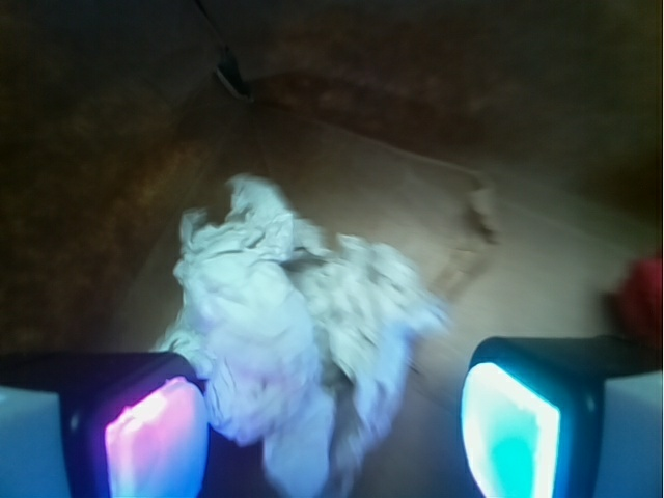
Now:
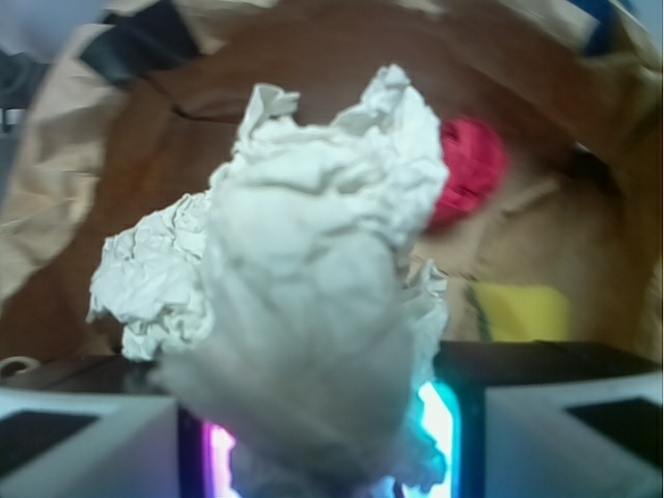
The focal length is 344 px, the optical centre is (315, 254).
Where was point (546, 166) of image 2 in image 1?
out of view
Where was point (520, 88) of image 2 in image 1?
out of view
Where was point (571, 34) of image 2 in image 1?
out of view
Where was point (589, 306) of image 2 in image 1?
out of view
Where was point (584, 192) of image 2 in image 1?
out of view
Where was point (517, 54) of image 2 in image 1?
out of view
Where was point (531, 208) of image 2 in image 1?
out of view
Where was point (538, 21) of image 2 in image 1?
out of view
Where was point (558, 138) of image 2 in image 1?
out of view
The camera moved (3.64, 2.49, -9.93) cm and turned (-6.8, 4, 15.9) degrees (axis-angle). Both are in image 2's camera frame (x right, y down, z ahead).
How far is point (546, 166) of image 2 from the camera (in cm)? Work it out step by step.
Same point in image 1: out of view, so can't triangulate
Estimated depth ~ 18.5 cm
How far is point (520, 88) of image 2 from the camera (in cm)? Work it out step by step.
Same point in image 1: out of view, so can't triangulate
Estimated depth ~ 14.7 cm
